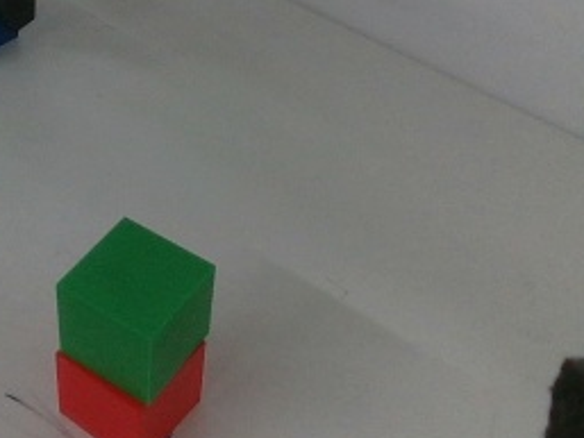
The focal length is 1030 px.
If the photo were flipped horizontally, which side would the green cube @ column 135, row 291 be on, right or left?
right
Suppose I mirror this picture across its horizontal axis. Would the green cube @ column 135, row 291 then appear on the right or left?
left
